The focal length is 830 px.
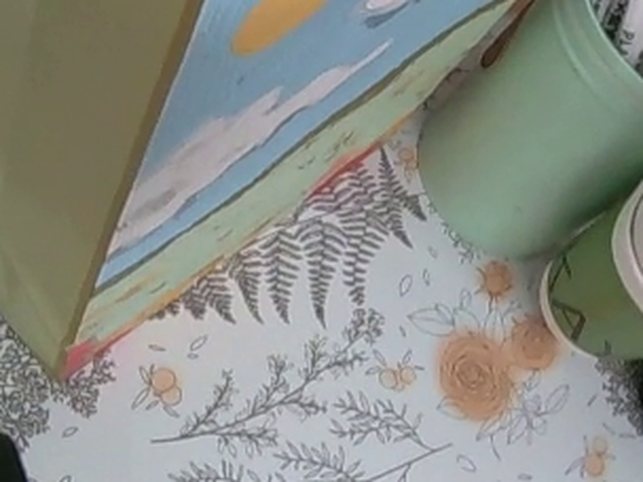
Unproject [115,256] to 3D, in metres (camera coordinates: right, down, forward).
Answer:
(-0.055, 0.004, 0.228)

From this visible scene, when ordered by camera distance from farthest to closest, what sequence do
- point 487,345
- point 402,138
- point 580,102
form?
1. point 402,138
2. point 487,345
3. point 580,102

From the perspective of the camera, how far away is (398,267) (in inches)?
16.80

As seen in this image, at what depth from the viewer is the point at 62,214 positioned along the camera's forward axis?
23.2 cm

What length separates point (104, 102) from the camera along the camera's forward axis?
176 mm

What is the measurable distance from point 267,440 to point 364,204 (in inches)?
5.18

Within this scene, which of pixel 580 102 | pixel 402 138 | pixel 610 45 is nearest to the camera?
pixel 610 45

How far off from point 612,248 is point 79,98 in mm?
220

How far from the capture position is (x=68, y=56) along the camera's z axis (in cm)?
17.8

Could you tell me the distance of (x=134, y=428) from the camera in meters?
0.355

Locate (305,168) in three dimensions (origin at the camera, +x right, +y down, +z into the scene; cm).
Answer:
(-0.6, -2.8, 31.8)

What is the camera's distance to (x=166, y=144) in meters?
0.179

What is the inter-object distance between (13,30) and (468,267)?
0.297m

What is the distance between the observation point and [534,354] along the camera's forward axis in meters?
0.434

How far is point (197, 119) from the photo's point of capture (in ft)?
0.587

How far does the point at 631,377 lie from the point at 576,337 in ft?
0.225

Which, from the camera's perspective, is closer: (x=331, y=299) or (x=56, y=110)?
(x=56, y=110)

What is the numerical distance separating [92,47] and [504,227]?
0.971 feet

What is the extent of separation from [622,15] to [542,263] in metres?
0.181

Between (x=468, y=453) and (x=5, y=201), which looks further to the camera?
(x=468, y=453)

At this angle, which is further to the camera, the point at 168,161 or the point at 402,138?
the point at 402,138

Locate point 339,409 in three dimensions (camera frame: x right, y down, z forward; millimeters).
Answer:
(9, 76, 387)

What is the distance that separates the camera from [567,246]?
0.418 meters
